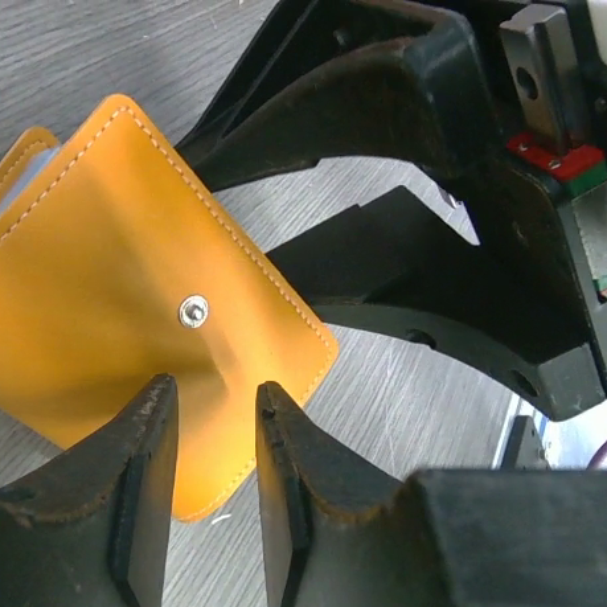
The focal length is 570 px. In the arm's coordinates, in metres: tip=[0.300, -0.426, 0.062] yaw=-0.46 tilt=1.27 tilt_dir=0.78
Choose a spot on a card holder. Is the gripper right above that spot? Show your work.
Card holder: at (93, 283)
Where the gripper would land: (199, 391)
Offset right in the picture ≈ -0.037 m
Offset up in the picture ≈ 0.021 m
Picture right, in the arm's axes = (cos(yaw), sin(yaw)) = (cos(-0.46), sin(-0.46)) = (0.896, -0.444)
Picture up, in the arm's axes = (-sin(yaw), cos(yaw)) = (0.444, 0.896)
Move = offset right × picture right + offset up × picture up = -0.037 × (0.896, -0.444) + 0.021 × (0.444, 0.896) = (-0.024, 0.035) m
Goal = tip + move = (0.300, -0.426) + (-0.024, 0.035) = (0.276, -0.391) m
Length of the move = √((-0.024)² + 0.035²) = 0.042 m
Lined up (within 0.02 m)? 0.042 ≥ 0.02, so no
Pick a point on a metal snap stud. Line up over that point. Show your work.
Metal snap stud: at (193, 307)
Where the gripper would land: (199, 391)
Offset right in the picture ≈ -0.010 m
Offset up in the picture ≈ 0.020 m
Picture right, in the arm's axes = (cos(yaw), sin(yaw)) = (cos(-0.46), sin(-0.46)) = (0.896, -0.444)
Picture up, in the arm's axes = (-sin(yaw), cos(yaw)) = (0.444, 0.896)
Move = offset right × picture right + offset up × picture up = -0.010 × (0.896, -0.444) + 0.020 × (0.444, 0.896) = (0.000, 0.022) m
Goal = tip + move = (0.300, -0.426) + (0.000, 0.022) = (0.300, -0.404) m
Length of the move = √(0.000² + 0.022²) = 0.022 m
Lined up already (within 0.02 m)? 0.022 ≥ 0.02, so no
